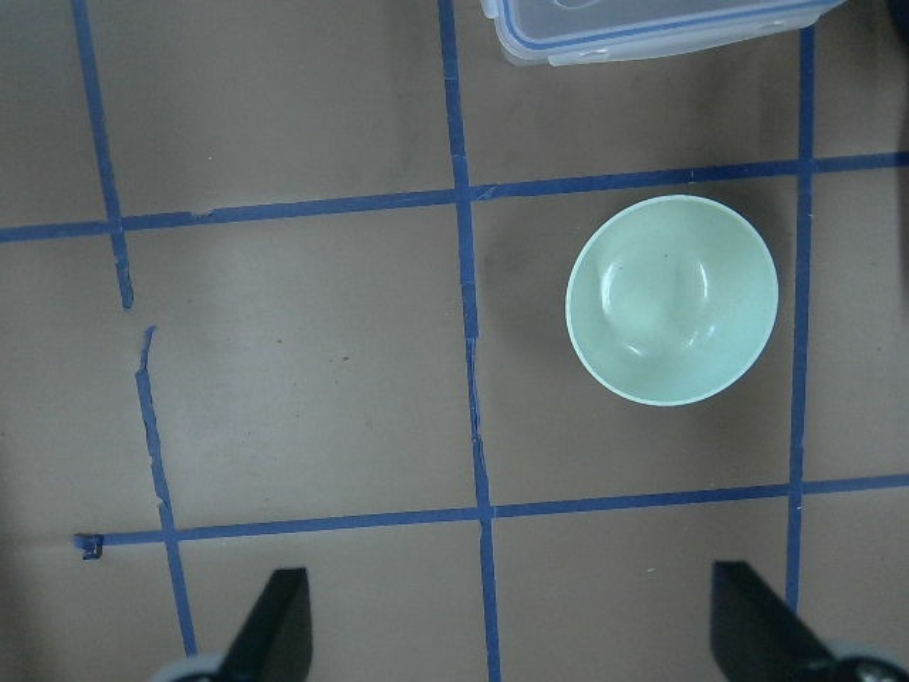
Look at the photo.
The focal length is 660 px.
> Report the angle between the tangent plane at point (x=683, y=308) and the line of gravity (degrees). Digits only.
76
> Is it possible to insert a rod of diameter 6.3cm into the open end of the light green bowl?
Yep
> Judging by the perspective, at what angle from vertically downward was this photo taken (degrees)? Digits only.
12
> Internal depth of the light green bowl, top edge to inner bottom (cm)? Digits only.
5.0
